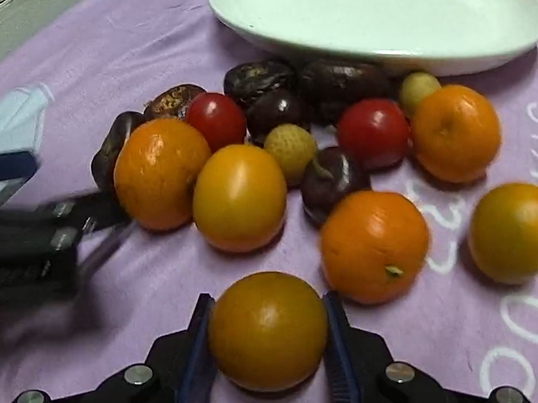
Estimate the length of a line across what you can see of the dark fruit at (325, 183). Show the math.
Real span ≈ 2.5 cm
Edge pixels: (302, 200), (357, 161)
Span in pixels = √((357 − 302)² + (200 − 161)²) = 67 px
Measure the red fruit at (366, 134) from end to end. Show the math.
Real span ≈ 3.1 cm
Edge pixels: (337, 134), (410, 134)
Span in pixels = 410 − 337 = 73 px
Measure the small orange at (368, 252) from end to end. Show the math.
Real span ≈ 3.7 cm
Edge pixels: (342, 295), (403, 196)
Span in pixels = √((403 − 342)² + (295 − 196)²) = 116 px
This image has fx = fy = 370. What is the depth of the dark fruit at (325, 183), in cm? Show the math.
Distance = focal length × real span / span in pixels = 370 × 2.5 / 67 = 13.8 cm
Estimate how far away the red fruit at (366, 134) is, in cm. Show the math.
Distance = focal length × real span / span in pixels = 370 × 3.1 / 73 = 15.7 cm
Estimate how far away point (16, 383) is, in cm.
12.1
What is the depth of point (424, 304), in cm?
12.1
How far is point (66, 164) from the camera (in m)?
0.199
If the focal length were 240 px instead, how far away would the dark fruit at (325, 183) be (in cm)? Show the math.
Distance = focal length × real span / span in pixels = 240 × 2.5 / 67 = 9.0 cm
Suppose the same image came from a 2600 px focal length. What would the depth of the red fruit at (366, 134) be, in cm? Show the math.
Distance = focal length × real span / span in pixels = 2600 × 3.1 / 73 = 110.4 cm
